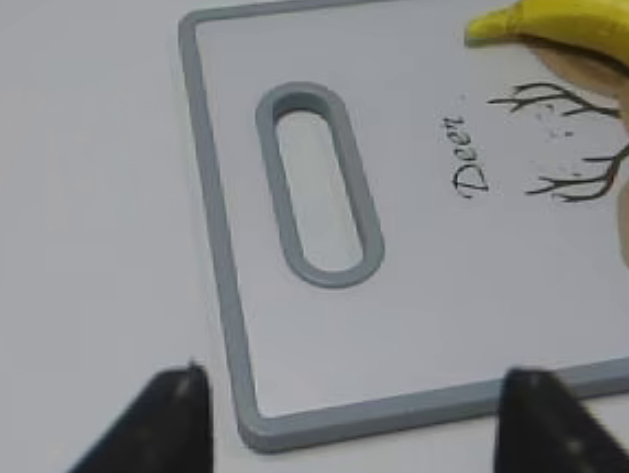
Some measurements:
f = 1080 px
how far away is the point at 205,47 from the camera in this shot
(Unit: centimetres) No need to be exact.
The point at 205,47 sits about 51 cm away.
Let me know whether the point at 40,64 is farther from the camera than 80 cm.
No
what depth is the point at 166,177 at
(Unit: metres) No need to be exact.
Roughly 0.46 m from the viewpoint.
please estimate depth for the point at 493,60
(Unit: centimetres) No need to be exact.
It's 50 cm away.
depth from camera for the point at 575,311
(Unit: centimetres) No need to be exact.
Approximately 41 cm.
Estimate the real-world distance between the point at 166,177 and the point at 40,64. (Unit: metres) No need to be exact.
Around 0.10 m.
